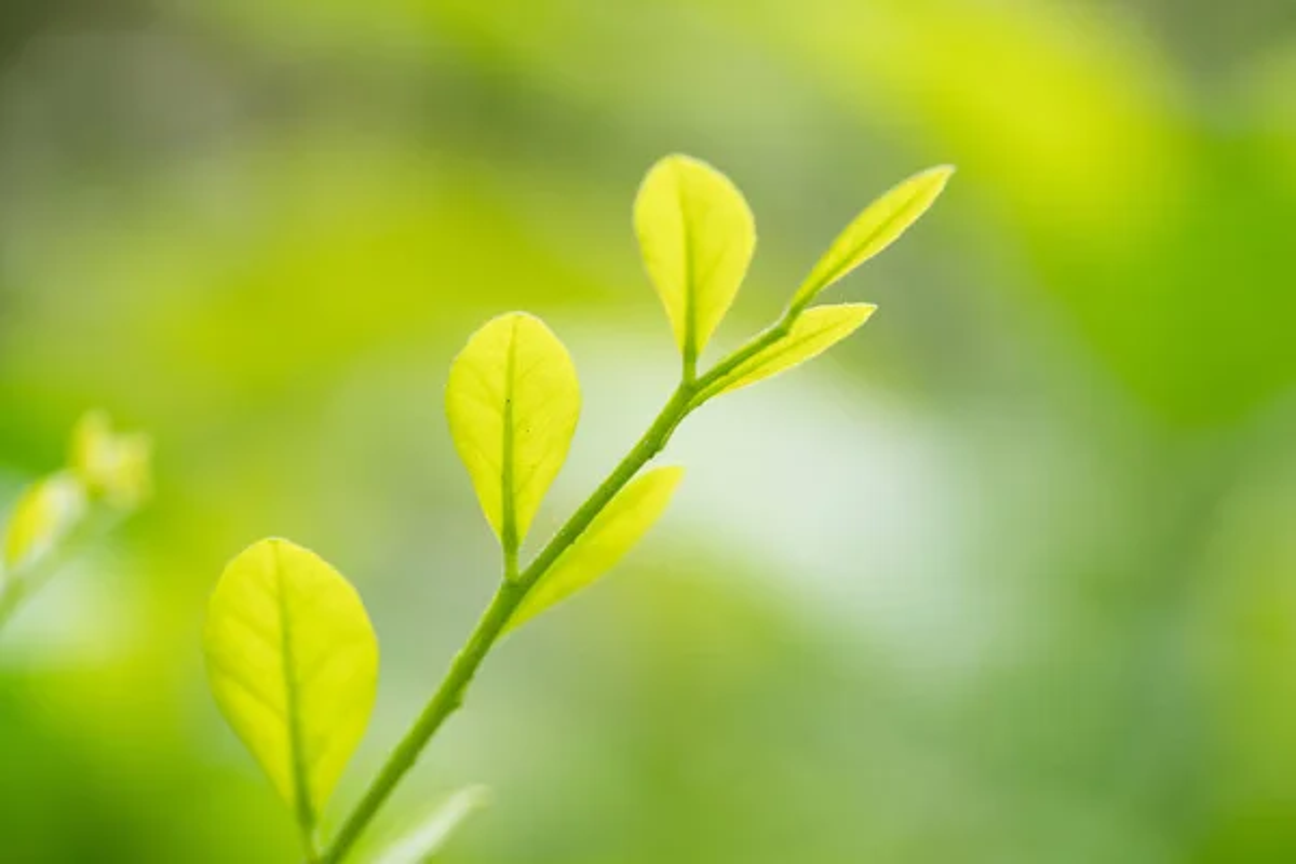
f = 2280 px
The vector from the green leaf seen at [292, 668] to the plant stem seen at [532, 575] has a length of 0.027 m.
Pixel [253, 664] and pixel [476, 407] are 0.032 m apart.
Pixel [675, 230] has a depth from the camera of 0.211 m.
The scene depth at the plant stem seen at [532, 575] is 0.204 m.
The green leaf seen at [292, 668] appears at a camera distance of 0.214 m.
By my estimate, pixel [253, 664] is 0.213 m from the camera.
Pixel [690, 195] lies at roughly 0.209 m from the camera.
The distance separating pixel [690, 195] and pixel [675, 230] is roughly 0.004 m.
